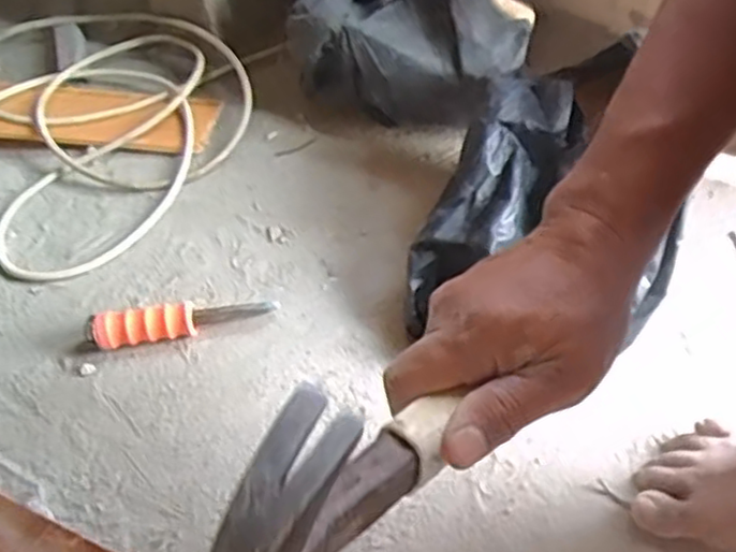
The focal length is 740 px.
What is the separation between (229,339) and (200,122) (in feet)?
1.01

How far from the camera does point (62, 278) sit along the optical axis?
728 mm

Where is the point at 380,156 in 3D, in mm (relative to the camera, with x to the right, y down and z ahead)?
(14, -135, 833)

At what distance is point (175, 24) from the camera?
3.003 feet

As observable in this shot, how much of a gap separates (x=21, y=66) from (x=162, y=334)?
0.55 meters

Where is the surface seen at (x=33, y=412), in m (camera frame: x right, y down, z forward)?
(-0.290, 0.119, 0.640)

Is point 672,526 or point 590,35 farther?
point 590,35

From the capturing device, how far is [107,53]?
918mm

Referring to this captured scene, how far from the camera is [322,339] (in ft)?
2.21

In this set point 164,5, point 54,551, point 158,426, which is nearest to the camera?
point 54,551

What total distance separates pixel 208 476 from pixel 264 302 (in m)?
0.17

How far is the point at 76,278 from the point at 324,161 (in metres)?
0.29

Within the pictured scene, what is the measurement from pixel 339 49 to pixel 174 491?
1.532 ft

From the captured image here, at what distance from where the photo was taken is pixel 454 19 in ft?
2.52

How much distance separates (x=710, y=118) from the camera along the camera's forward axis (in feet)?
1.08

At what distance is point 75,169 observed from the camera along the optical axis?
820 mm

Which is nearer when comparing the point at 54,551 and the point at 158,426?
the point at 54,551

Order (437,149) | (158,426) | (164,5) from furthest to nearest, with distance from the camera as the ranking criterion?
(164,5)
(437,149)
(158,426)

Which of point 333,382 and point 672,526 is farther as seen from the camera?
point 333,382

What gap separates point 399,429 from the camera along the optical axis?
28.4 cm

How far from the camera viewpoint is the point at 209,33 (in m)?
0.89

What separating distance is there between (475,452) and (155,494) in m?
0.38

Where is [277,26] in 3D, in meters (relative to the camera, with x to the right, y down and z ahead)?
(-0.115, -0.316, 0.934)
